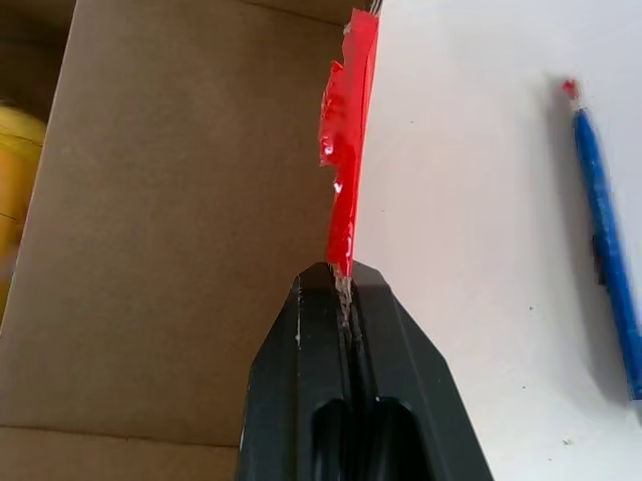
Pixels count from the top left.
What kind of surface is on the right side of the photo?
It is a plain white surface with a few small dark specks.
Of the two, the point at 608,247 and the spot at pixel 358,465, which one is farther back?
The point at 608,247.
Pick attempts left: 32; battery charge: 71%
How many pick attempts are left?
32 attempts
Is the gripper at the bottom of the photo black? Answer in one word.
Yes
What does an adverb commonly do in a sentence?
An adverb commonly describes a verb, an adjective or another adverb.
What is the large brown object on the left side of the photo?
A cardboard box
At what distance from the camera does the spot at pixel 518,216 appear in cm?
18.6 cm.
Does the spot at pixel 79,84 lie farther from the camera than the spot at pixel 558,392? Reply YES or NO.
NO.
